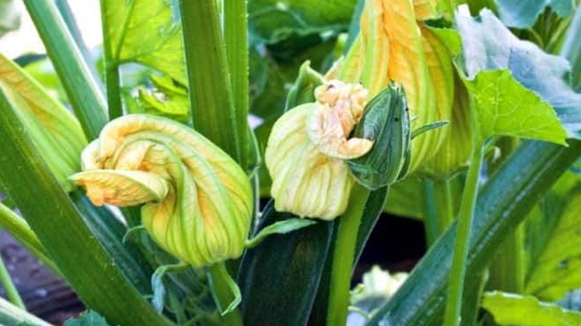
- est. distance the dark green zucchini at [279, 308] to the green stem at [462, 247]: 5 inches
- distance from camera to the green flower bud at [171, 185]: 37 inches
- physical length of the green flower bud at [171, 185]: 4 inches
